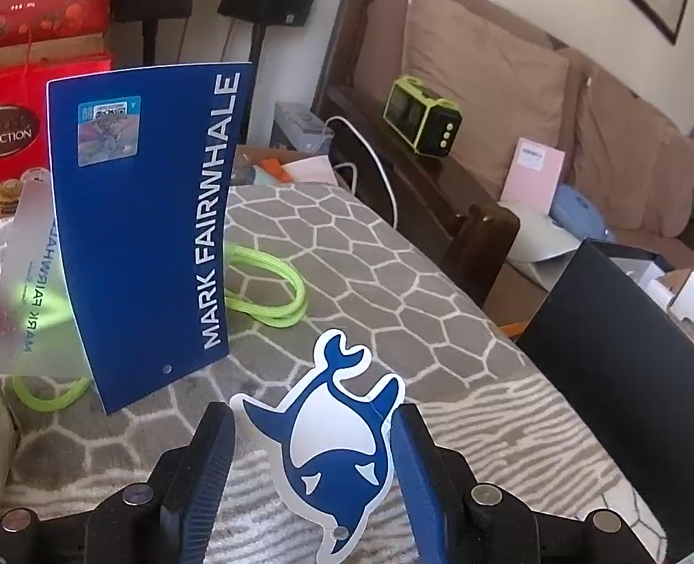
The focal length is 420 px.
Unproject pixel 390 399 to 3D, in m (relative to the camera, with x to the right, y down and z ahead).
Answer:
(0.014, 0.038, 0.132)

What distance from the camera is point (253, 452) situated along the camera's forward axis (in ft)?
0.540

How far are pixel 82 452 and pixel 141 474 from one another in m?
0.028

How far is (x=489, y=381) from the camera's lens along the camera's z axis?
23.6 centimetres

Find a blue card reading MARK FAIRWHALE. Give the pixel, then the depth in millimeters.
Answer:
[150,222], 137 millimeters

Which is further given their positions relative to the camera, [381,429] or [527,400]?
[527,400]

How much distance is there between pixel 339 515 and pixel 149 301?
10.7cm

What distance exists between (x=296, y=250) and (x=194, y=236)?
13.3 cm

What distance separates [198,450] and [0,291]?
0.093 metres

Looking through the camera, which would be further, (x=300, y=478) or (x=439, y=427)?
(x=439, y=427)

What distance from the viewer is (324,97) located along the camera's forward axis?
0.968 metres

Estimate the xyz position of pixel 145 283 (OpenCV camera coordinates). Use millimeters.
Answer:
(-77, 0, 149)

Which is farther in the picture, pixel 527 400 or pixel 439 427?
pixel 527 400

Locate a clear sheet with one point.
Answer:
(30, 277)

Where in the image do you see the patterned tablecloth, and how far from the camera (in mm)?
(451,346), 253 mm

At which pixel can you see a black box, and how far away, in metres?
(656, 413), 0.232 metres

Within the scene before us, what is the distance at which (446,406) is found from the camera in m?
0.213

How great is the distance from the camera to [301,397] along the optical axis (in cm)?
12.8

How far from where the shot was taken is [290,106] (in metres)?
0.997

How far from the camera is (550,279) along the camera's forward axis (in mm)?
746

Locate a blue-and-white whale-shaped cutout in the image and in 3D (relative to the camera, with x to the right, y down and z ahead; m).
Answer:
(331, 448), at (-0.004, 0.051, 0.123)

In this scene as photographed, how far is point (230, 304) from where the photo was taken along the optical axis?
0.217 meters

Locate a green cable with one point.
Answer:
[266,291]
